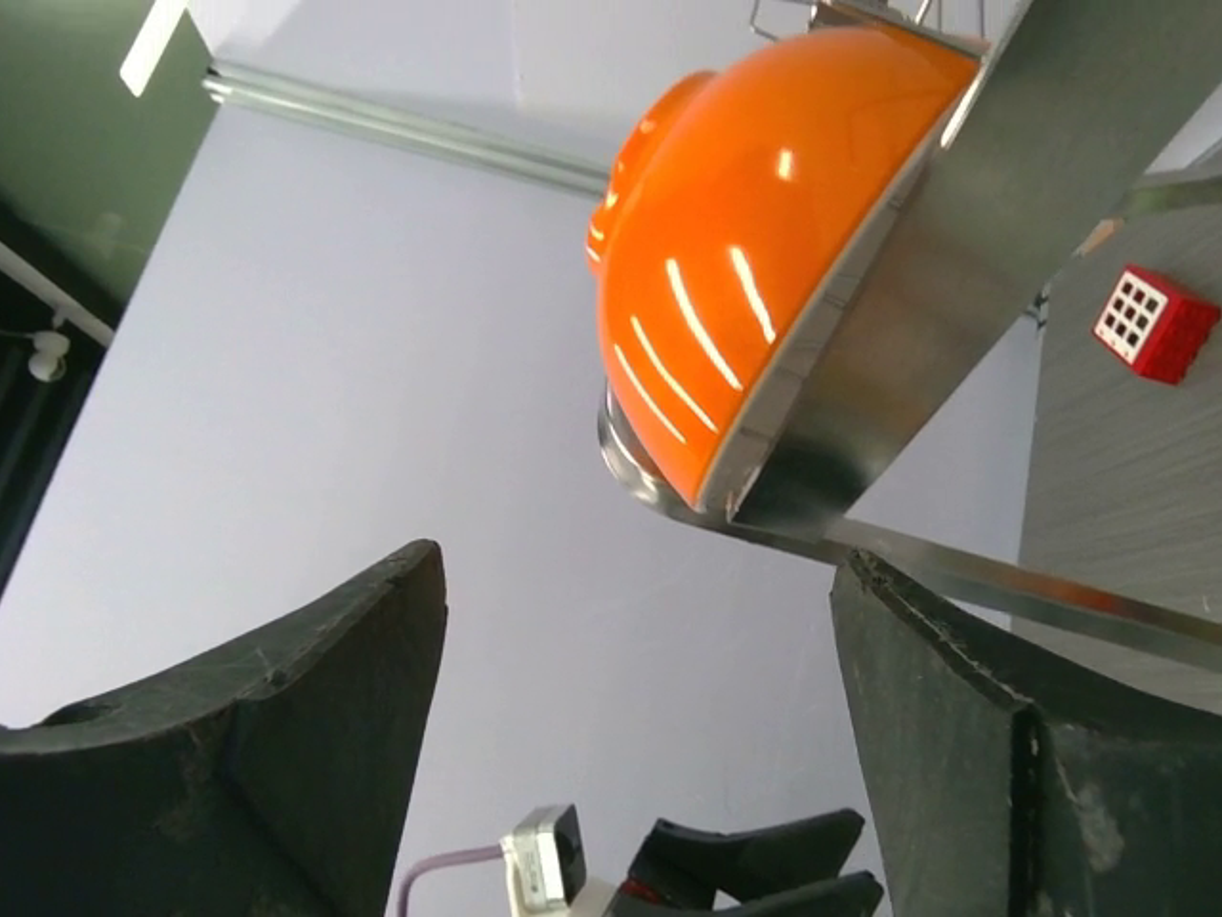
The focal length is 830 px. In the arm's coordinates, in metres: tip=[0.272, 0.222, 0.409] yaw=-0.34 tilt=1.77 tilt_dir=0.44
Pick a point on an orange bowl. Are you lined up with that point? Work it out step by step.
Orange bowl: at (768, 151)
Where the gripper would land if it went straight down: right of the image
Error right in the image ≈ 0.076 m (as if seen from straight overhead; perspective puts the point's pixel left of the landing spot)
Error up in the image ≈ -0.004 m
Image right, in the arm's axes = (cos(yaw), sin(yaw)) = (cos(-0.34), sin(-0.34)) = (0.943, -0.333)
Image up, in the arm's axes = (-sin(yaw), cos(yaw)) = (0.333, 0.943)
Move = error right · image right + error up · image up = 0.076 · (0.943, -0.333) + (-0.004) · (0.333, 0.943) = (0.070, -0.029) m
Target = tip + move = (0.272, 0.222) + (0.070, -0.029) = (0.342, 0.193) m
Length of the move = √(0.070² + (-0.029)²) = 0.076 m
Lined up (within 0.02 m)? 0.076 ≥ 0.02, so no
